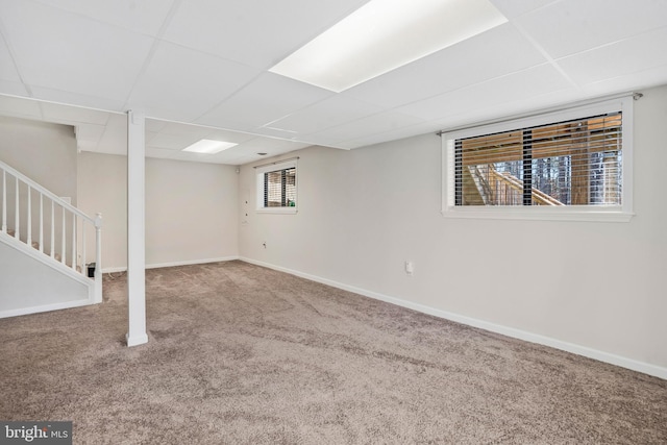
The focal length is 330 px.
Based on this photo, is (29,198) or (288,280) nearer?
(29,198)

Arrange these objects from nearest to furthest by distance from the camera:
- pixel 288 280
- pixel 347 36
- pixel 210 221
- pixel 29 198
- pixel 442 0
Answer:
pixel 442 0 → pixel 347 36 → pixel 29 198 → pixel 288 280 → pixel 210 221

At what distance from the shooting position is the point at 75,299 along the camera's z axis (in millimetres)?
4102

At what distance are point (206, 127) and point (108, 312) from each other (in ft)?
8.13

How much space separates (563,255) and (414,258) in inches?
61.5

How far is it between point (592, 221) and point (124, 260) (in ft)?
23.3

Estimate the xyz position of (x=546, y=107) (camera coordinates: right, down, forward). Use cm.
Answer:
(187, -101, 292)

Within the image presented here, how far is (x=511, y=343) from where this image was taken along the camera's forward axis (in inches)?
120

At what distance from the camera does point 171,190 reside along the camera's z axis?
22.5 ft

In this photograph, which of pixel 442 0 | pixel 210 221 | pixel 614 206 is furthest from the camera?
pixel 210 221

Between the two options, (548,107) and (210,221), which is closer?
(548,107)

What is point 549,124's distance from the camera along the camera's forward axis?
298 cm

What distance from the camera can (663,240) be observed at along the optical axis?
7.97 ft

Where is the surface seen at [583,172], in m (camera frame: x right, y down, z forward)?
(2.13, -0.43, 2.84)

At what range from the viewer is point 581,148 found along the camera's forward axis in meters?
2.85

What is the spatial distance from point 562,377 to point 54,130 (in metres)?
6.63

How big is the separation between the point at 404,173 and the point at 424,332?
6.21ft

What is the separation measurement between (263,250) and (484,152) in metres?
4.73

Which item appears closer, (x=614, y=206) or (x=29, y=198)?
(x=614, y=206)

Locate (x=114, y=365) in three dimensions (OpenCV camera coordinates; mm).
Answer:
(-1724, 1122, 2613)

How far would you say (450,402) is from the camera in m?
2.12

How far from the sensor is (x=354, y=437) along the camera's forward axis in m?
1.80

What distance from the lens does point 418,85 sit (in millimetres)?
2393
